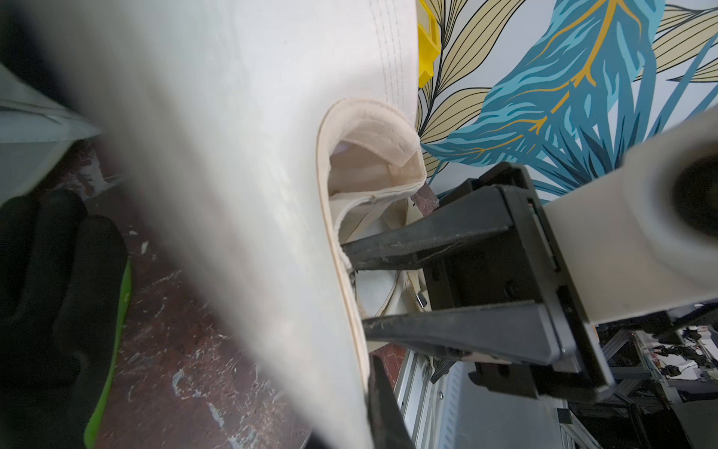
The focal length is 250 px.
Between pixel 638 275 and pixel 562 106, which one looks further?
pixel 562 106

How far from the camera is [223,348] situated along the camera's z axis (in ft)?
0.74

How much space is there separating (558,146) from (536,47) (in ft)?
0.62

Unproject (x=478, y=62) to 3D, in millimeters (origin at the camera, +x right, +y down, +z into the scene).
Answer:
(239, -301, 500)

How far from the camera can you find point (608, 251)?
0.09m

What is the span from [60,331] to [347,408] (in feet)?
0.67

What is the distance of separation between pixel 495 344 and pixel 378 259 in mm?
59

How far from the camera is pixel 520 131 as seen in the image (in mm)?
537

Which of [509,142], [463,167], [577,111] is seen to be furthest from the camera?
[463,167]

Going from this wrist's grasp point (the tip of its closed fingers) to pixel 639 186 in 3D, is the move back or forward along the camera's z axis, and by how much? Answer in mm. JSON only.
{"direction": "back", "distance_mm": 24}

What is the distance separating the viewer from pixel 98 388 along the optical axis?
0.524 ft

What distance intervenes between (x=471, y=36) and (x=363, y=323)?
1.911 ft

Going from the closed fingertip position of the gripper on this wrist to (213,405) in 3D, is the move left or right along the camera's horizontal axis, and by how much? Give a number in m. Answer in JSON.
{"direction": "left", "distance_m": 0.119}

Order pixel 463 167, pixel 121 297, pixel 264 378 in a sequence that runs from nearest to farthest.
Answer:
pixel 121 297
pixel 264 378
pixel 463 167

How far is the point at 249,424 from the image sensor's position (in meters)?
0.22

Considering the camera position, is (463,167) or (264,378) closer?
(264,378)

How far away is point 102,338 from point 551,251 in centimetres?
26.9

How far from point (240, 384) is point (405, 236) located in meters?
0.21

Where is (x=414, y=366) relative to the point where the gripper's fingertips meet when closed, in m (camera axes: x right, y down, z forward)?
(0.082, 0.145, 0.272)

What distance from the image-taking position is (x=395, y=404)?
0.230 feet

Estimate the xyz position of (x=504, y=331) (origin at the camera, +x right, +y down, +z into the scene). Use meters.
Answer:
(0.053, 0.037, 0.092)

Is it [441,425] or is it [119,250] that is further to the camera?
[441,425]

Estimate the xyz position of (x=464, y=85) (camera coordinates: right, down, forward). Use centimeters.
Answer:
(22.4, -27.4, 53.1)

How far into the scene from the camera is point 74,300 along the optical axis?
0.17 m

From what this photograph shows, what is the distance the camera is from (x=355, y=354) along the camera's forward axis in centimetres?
7.2

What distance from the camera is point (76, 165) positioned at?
8.01 inches

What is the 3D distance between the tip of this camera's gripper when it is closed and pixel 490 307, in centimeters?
5.5
